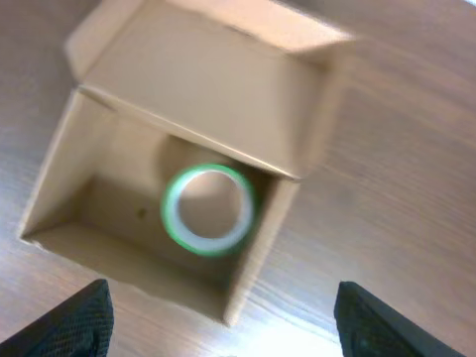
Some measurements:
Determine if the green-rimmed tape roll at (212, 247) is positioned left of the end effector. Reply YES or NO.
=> YES.
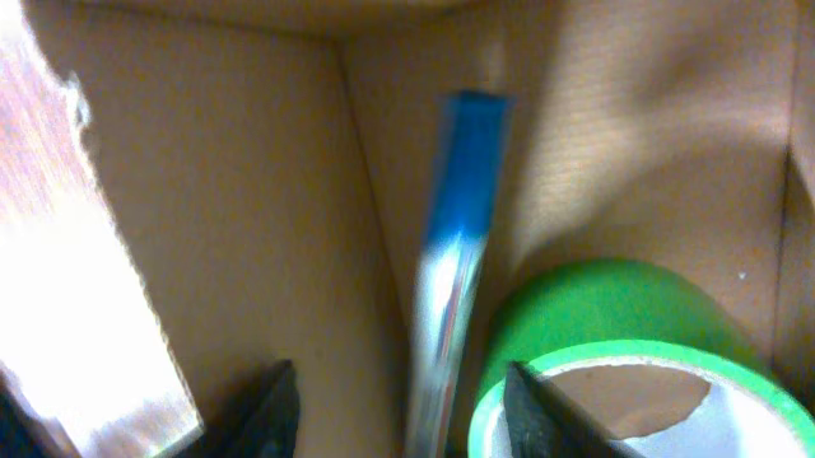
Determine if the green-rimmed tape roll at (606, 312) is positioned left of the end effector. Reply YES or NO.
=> NO.
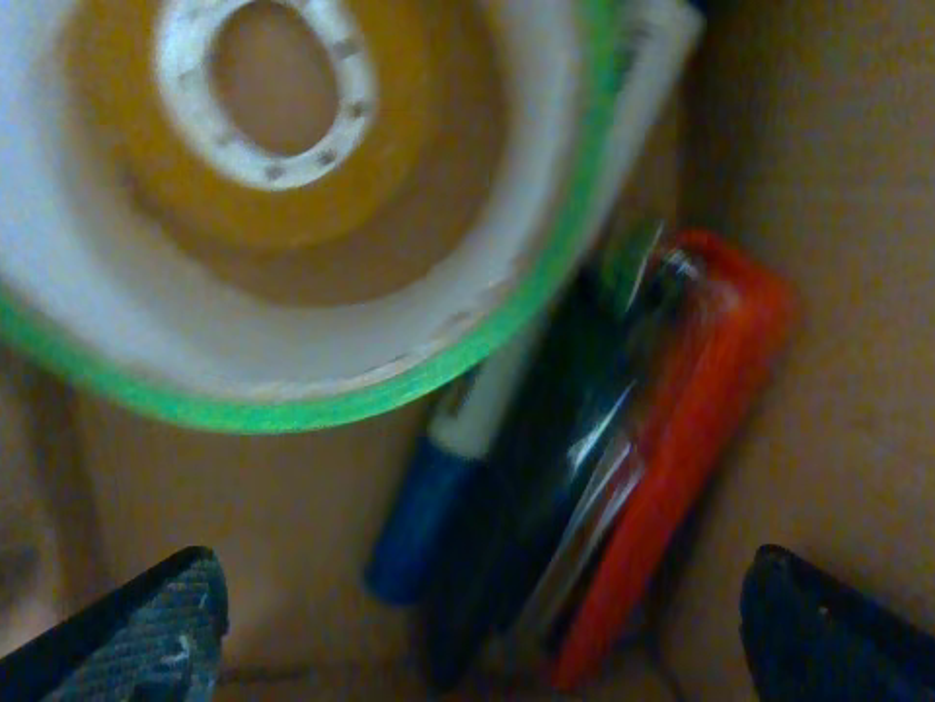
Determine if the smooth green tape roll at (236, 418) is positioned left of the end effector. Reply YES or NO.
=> YES.
